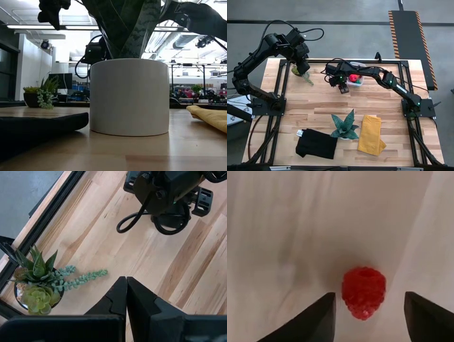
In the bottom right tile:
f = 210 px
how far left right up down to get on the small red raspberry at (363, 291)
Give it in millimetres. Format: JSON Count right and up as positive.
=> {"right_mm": -6, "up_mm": 5}
